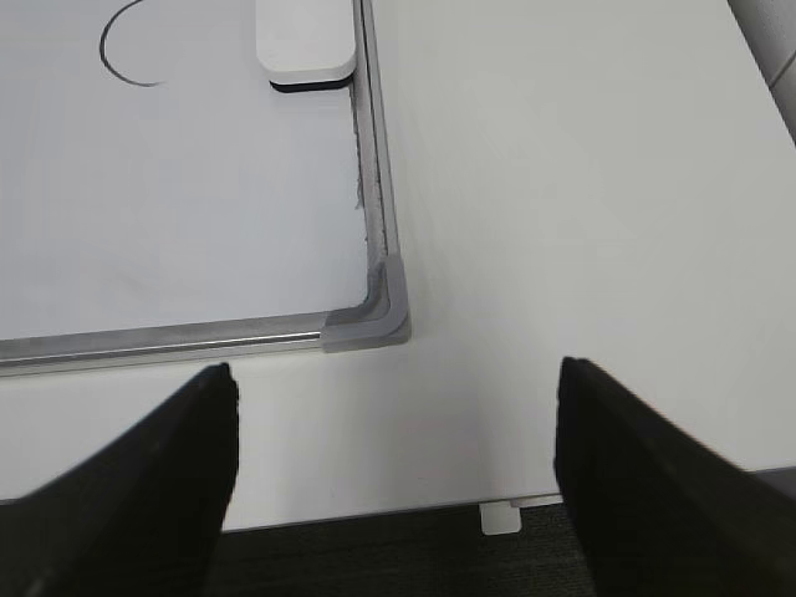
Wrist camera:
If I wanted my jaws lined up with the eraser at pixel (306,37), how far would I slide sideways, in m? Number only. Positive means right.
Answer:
-0.049
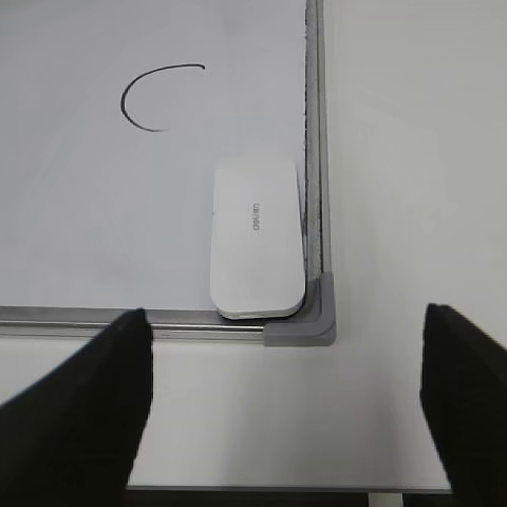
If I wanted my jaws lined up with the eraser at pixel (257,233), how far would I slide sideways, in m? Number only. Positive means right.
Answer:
-0.016
